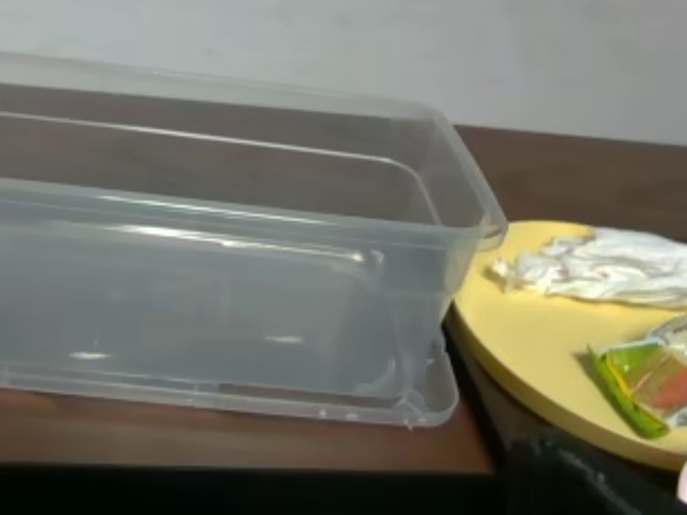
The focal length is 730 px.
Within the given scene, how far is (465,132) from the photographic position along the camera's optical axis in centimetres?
63.6

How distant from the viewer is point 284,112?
1.224 ft

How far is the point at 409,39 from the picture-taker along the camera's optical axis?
23.12 inches

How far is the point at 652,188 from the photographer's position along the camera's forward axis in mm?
605

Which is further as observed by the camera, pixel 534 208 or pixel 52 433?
pixel 534 208

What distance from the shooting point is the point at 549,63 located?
2.048 ft

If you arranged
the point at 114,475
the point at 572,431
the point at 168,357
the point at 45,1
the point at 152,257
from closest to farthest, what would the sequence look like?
the point at 114,475 → the point at 152,257 → the point at 168,357 → the point at 572,431 → the point at 45,1

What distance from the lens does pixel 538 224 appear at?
0.47 m

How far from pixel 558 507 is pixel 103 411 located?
0.25 metres

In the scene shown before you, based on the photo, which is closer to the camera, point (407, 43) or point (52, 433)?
point (52, 433)

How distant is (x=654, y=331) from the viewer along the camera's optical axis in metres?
0.42

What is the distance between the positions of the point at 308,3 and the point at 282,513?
0.41m

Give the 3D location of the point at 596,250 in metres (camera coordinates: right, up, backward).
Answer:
(0.142, 0.005, -0.446)

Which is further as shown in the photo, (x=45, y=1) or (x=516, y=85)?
(x=516, y=85)

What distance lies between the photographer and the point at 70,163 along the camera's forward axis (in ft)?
1.23

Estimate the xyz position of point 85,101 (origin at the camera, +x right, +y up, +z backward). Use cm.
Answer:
(-13.4, 8.1, -35.7)

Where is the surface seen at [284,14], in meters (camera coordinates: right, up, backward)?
(-0.047, 0.189, -0.555)

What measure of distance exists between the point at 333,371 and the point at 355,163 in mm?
120

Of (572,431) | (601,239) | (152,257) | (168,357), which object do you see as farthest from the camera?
(601,239)

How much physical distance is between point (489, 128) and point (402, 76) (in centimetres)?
9.5

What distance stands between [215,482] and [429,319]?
115mm

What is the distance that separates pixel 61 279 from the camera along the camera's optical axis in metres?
0.28

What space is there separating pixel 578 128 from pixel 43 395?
522 mm
